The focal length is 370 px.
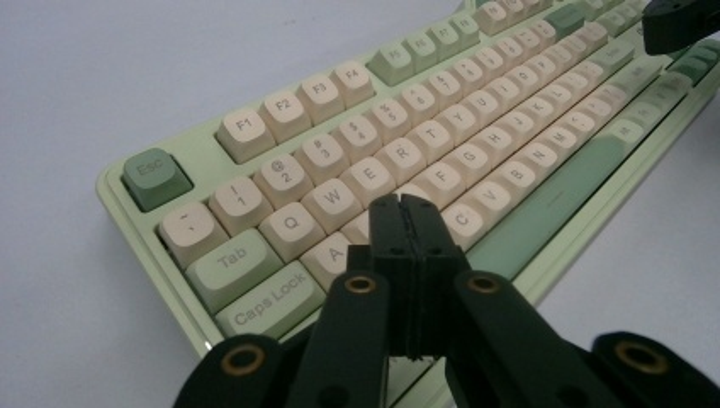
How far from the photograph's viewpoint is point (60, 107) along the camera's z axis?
193mm

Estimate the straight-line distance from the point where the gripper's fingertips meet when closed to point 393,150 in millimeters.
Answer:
52

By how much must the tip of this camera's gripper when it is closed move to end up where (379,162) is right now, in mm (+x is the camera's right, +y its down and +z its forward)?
(-2, -25, 38)

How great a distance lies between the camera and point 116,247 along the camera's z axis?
152 millimetres

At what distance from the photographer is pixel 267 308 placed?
11.4 centimetres

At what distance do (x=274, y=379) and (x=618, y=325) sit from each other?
15.9 cm

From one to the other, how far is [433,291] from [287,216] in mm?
71

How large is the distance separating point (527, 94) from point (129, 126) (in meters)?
0.21

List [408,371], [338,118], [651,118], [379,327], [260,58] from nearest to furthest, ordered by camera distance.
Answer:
[379,327], [408,371], [338,118], [651,118], [260,58]

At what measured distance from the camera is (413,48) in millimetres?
189

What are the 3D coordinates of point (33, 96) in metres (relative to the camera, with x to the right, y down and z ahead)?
(-0.175, -0.058, 0.195)

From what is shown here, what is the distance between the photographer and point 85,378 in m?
0.12

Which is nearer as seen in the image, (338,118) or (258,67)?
(338,118)

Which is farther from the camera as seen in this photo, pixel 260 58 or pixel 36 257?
pixel 260 58

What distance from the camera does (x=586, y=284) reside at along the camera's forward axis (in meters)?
0.16

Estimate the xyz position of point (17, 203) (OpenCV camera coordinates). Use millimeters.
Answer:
(-149, -1, 159)

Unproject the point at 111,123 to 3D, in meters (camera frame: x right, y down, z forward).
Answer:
(-0.129, -0.042, 0.190)

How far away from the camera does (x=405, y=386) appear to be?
101mm

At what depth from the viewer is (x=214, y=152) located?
0.487 ft

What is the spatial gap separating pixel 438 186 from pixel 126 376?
0.435 feet

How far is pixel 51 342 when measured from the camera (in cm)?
13.0

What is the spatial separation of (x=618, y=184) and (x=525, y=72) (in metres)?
0.07

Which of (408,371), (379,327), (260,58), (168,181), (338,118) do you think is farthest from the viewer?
(260,58)

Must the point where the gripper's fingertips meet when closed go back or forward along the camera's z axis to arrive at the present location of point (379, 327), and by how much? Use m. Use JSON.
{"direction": "back", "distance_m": 0.053}

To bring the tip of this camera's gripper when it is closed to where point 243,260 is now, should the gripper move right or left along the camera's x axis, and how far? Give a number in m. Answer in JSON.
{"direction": "left", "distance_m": 0.048}

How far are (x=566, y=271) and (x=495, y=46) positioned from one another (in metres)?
0.13

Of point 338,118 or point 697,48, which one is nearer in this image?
point 338,118
